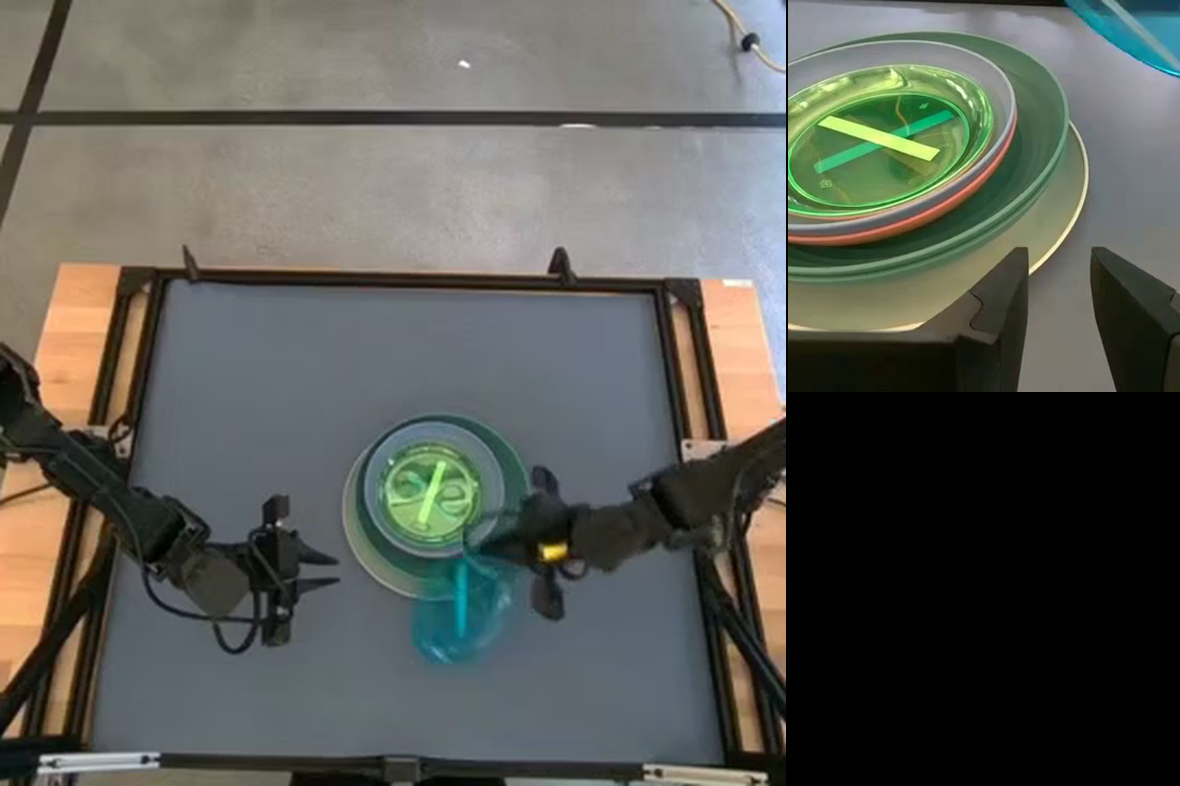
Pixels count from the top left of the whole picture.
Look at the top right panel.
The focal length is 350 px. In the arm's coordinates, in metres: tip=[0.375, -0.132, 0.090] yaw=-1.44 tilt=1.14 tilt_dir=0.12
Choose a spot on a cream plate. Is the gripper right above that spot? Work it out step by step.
Cream plate: at (1060, 207)
Where the gripper would land: (1039, 375)
Gap right in the image: about 0.015 m
Gap up in the image: about 0.100 m
Image right, in the arm's axes = (cos(yaw), sin(yaw)) = (cos(-1.44), sin(-1.44)) = (0.130, -0.991)
Image up, in the arm's axes = (-sin(yaw), cos(yaw)) = (0.991, 0.130)
Move = gap right * image right + gap up * image up = 0.015 * (0.130, -0.991) + 0.100 * (0.991, 0.130) = (0.101, -0.002) m
Target = tip + move = (0.375, -0.132) + (0.101, -0.002) = (0.476, -0.134) m
Length of the move = sqrt(0.101^2 + (-0.002)^2) = 0.101 m
Lined up (within 0.02 m)? 0.101 >= 0.02, so no
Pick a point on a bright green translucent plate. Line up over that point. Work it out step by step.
Bright green translucent plate: at (870, 136)
Where the gripper would land: (1039, 375)
Gap right in the image: about -0.117 m
Gap up in the image: about 0.138 m
Image right, in the arm's axes = (cos(yaw), sin(yaw)) = (cos(-1.44), sin(-1.44)) = (0.130, -0.991)
Image up, in the arm's axes = (-sin(yaw), cos(yaw)) = (0.991, 0.130)
Move = gap right * image right + gap up * image up = -0.117 * (0.130, -0.991) + 0.138 * (0.991, 0.130) = (0.122, 0.134) m
Target = tip + move = (0.375, -0.132) + (0.122, 0.134) = (0.497, 0.002) m
Length of the move = sqrt(0.122^2 + 0.134^2) = 0.181 m
Already lined up (within 0.02 m)? 0.181 >= 0.02, so no
